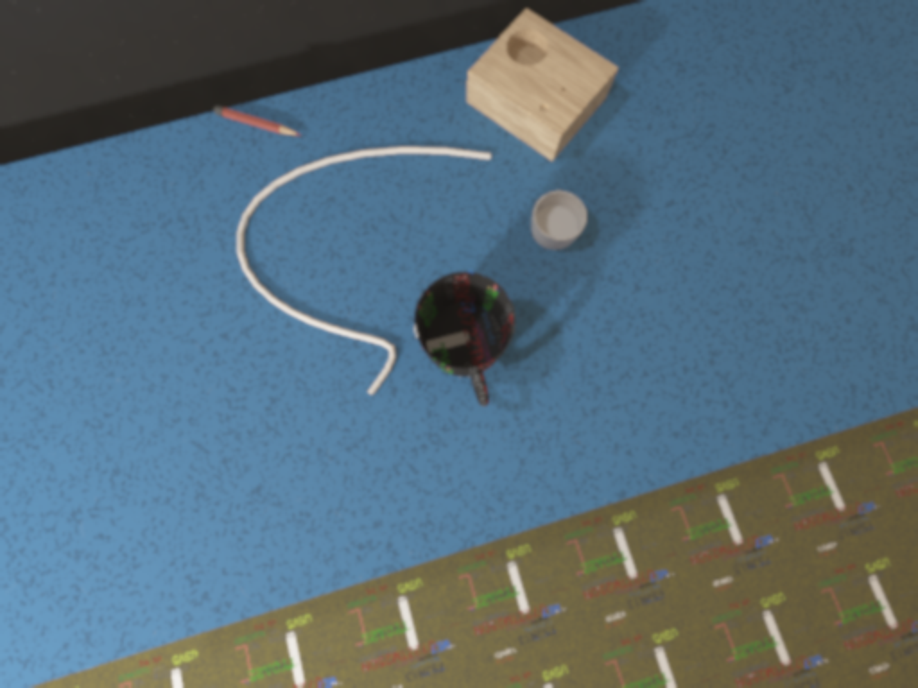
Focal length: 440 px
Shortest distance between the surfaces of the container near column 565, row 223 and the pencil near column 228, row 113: 29 centimetres
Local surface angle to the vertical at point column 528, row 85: 90 deg
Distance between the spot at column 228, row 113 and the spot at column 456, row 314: 37 centimetres
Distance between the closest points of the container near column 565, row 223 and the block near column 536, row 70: 6 centimetres
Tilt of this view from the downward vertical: 11 deg
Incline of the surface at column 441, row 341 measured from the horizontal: 0 deg
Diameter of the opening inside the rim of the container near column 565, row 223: 5 centimetres
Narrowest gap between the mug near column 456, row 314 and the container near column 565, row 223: 9 centimetres
